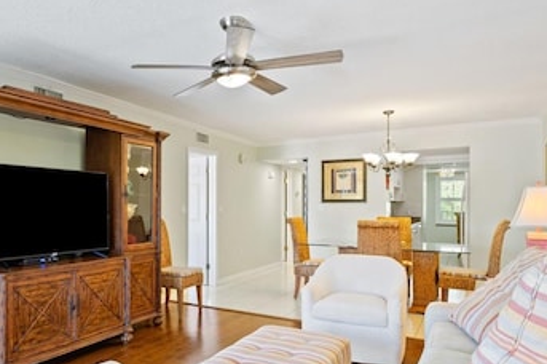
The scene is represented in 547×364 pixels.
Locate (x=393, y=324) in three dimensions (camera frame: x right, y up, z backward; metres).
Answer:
(0.82, -1.04, -3.45)

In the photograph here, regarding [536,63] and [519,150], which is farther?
[519,150]

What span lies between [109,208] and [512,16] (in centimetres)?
330

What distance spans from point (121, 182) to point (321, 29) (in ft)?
7.04

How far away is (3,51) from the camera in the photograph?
309cm

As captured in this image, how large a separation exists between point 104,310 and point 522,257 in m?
2.98

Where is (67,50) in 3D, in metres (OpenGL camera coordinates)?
(-1.54, 0.99, -3.15)

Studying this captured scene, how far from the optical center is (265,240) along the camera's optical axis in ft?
27.6

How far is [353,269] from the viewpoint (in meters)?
3.98

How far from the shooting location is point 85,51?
3.20 metres

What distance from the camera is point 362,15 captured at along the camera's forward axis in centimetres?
294

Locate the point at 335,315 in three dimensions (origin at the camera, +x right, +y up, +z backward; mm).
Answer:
(435, -1012, -3499)

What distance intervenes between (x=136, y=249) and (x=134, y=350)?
0.95 m

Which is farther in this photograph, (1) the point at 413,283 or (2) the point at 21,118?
(1) the point at 413,283

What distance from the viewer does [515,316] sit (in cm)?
144

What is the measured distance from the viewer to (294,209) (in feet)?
34.7

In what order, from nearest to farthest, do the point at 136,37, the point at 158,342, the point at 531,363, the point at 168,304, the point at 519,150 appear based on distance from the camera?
the point at 531,363
the point at 136,37
the point at 158,342
the point at 168,304
the point at 519,150

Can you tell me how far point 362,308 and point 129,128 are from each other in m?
2.50

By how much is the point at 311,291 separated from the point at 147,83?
236cm

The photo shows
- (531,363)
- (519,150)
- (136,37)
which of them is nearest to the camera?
(531,363)

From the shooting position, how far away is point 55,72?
11.9ft

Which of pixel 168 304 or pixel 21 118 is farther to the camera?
pixel 168 304

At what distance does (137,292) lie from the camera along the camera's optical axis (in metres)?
3.99
